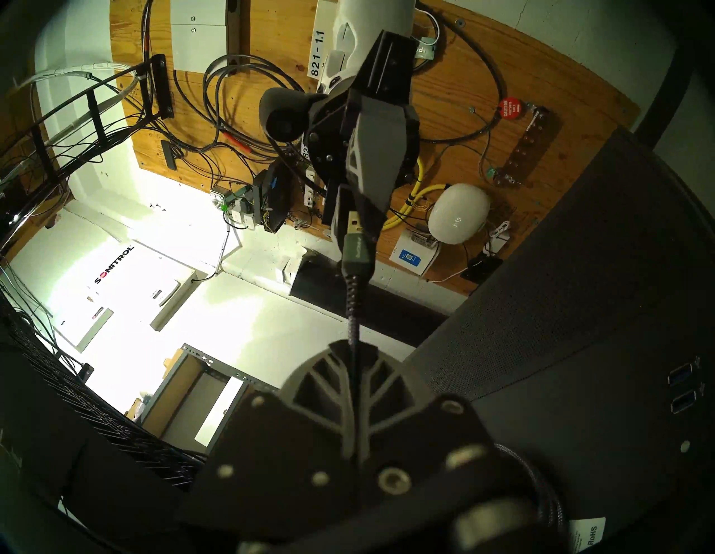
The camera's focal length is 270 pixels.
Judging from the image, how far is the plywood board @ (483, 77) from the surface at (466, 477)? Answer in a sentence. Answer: The distance from the plywood board @ (483, 77) to the surface at (466, 477) is 3.6 feet.
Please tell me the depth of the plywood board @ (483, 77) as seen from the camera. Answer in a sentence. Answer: The plywood board @ (483, 77) sits 2.6 feet from the camera.
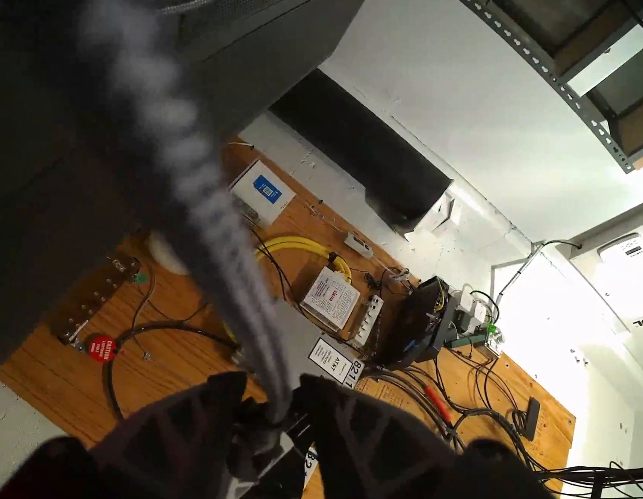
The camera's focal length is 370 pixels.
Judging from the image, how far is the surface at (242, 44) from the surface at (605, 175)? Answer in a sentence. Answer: The distance from the surface at (242, 44) to the surface at (605, 175) is 5.7 feet.
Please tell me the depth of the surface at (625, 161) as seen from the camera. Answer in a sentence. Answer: The surface at (625, 161) sits 3.7 feet from the camera.
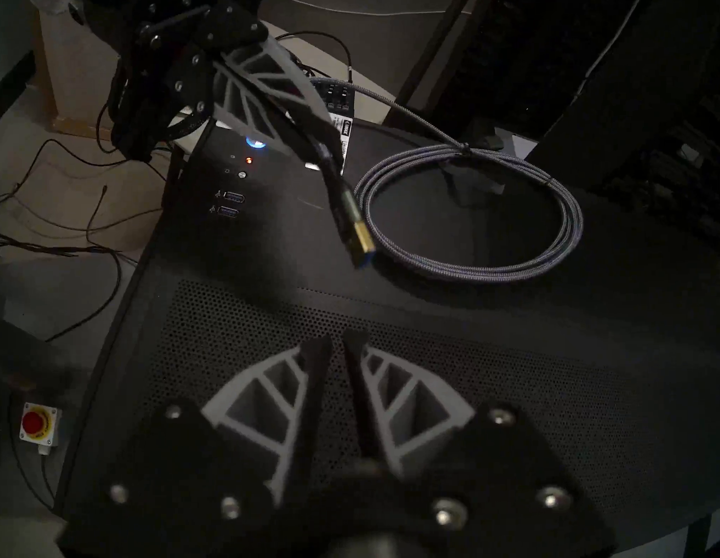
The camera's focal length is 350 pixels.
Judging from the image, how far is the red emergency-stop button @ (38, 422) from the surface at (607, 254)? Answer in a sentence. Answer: The distance from the red emergency-stop button @ (38, 422) to the surface at (607, 254) is 3.0 feet.
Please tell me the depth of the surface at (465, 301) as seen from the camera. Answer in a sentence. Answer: The surface at (465, 301) sits 0.8 feet from the camera.
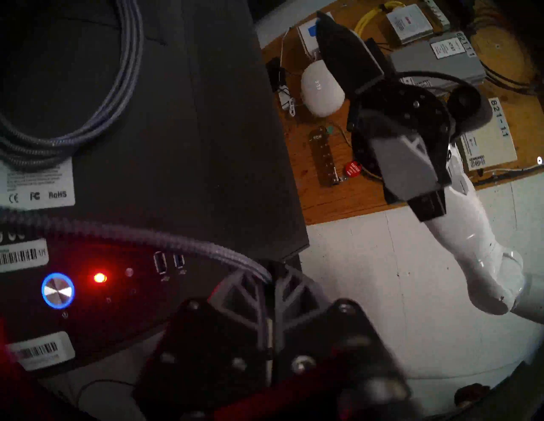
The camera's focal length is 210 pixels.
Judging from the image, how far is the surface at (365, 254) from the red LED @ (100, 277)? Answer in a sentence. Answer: The distance from the surface at (365, 254) to the red LED @ (100, 277) is 3.8 feet.
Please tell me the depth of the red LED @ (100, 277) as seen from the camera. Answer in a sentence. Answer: The red LED @ (100, 277) sits 0.3 feet from the camera.
